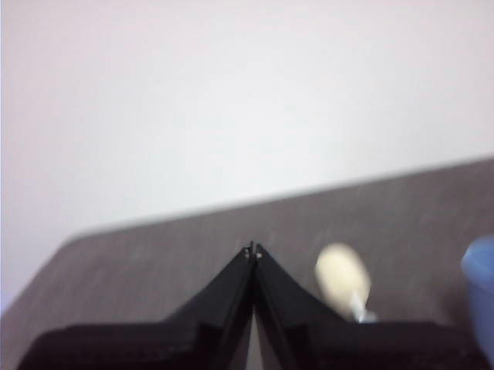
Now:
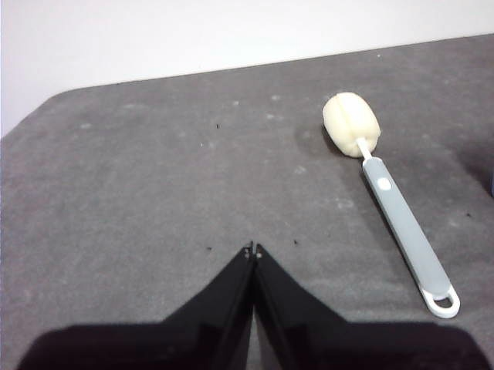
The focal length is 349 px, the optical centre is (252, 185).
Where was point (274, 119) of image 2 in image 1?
hidden
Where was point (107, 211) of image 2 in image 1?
out of view
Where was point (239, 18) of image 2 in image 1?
[236, 167]
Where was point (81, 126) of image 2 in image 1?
[94, 278]
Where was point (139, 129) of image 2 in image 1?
[148, 280]
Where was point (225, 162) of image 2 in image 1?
hidden
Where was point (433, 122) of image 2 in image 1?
[415, 268]
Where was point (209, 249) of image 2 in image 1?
out of view
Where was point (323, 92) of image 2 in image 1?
[315, 233]
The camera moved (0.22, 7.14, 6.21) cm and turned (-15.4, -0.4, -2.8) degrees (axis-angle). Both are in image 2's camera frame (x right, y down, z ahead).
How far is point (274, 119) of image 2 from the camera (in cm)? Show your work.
Match in image 1: hidden, so can't triangulate
Depth ≈ 49.6 cm
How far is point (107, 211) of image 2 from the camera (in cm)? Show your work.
Match in image 1: out of view, so can't triangulate
Depth ≈ 35.3 cm
